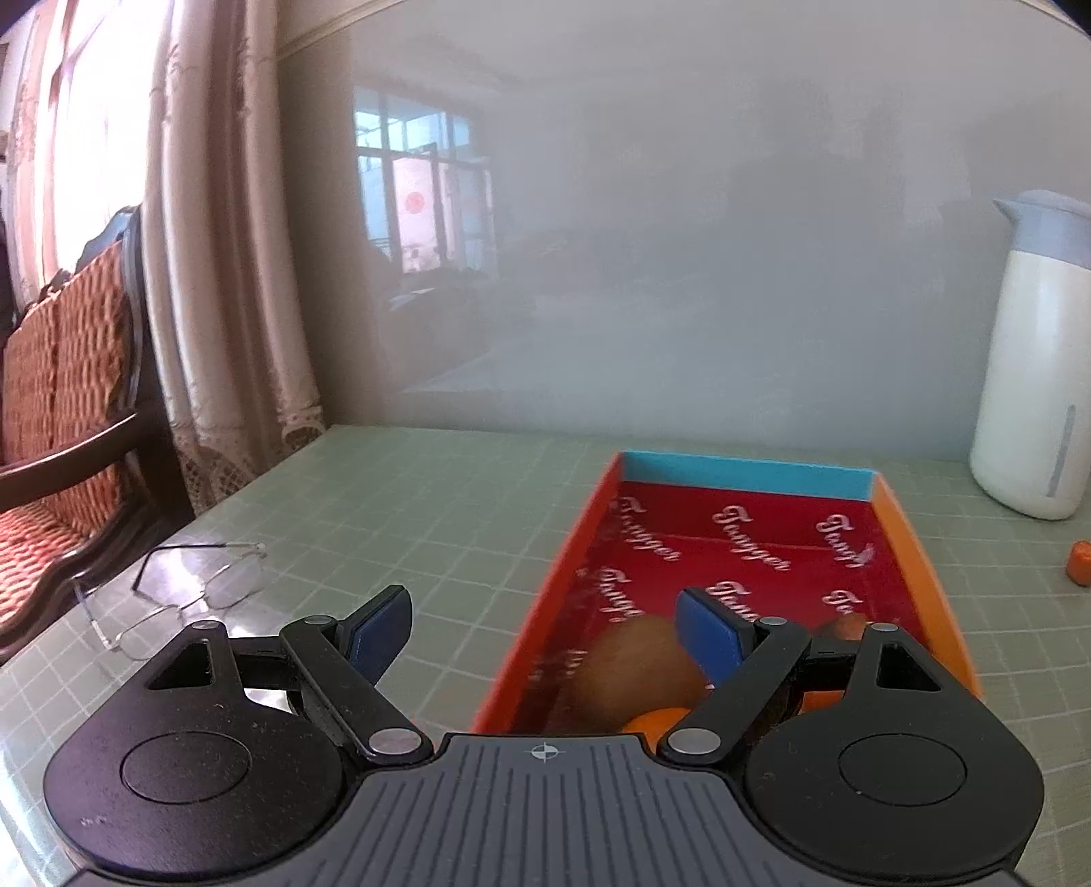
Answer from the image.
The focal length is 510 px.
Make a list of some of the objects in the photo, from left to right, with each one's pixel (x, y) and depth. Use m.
eyeglasses: [181, 580], 0.292 m
beige curtain: [241, 392], 0.538 m
brown round fruit: [638, 665], 0.171 m
small orange object: [653, 724], 0.142 m
red fruit box: [811, 545], 0.289 m

